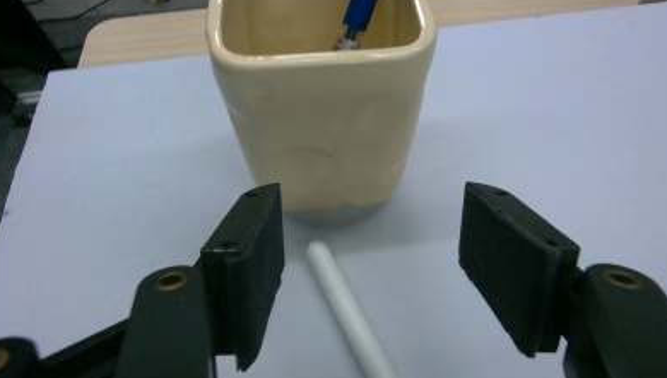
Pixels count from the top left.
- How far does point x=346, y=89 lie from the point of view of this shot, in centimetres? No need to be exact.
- Close to 13 centimetres.
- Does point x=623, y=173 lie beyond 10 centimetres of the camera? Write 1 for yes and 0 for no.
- 1
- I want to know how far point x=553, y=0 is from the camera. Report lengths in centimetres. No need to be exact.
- 36 centimetres or so.
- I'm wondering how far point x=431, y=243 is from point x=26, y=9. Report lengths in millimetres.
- They're about 1330 millimetres apart.
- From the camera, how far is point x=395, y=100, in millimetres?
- Approximately 139 millimetres.
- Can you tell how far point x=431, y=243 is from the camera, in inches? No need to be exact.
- It's 8 inches away.
